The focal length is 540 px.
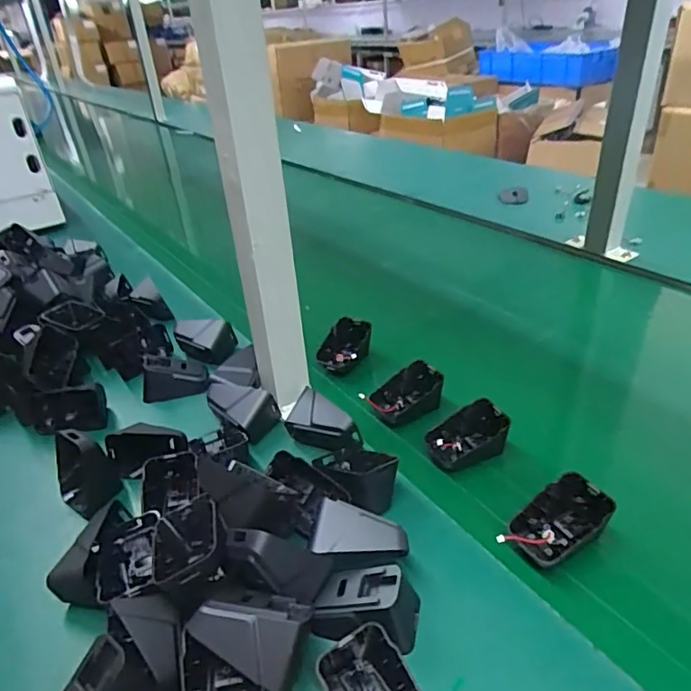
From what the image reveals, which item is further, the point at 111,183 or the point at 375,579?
the point at 111,183

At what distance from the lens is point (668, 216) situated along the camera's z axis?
981 mm

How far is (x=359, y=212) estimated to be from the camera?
107.9cm

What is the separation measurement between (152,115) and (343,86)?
768mm

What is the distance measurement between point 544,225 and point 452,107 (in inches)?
44.23

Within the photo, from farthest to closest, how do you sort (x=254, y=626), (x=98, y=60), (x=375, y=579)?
(x=98, y=60), (x=375, y=579), (x=254, y=626)

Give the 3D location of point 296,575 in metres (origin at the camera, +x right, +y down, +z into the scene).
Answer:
(-0.032, 0.148, 0.348)

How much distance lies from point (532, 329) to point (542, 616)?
40.0 centimetres

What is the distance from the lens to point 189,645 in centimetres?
31.6

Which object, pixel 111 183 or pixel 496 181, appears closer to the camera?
pixel 496 181

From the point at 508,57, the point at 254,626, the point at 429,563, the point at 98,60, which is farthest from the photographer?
the point at 508,57

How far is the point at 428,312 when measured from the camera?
29.47 inches

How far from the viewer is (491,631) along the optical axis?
35.2 centimetres

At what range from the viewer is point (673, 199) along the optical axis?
3.343 ft

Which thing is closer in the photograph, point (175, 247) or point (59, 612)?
point (59, 612)

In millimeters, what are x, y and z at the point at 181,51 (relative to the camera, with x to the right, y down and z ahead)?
(-617, -1107, 2042)

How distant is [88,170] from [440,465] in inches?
84.34

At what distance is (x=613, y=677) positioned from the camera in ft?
1.048

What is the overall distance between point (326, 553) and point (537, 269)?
2.210 ft

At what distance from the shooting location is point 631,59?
67.0cm

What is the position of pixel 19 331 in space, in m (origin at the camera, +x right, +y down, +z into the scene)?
(-0.373, -0.016, 0.619)

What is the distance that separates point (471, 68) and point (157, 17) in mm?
1397

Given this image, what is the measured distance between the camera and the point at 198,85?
6.889ft
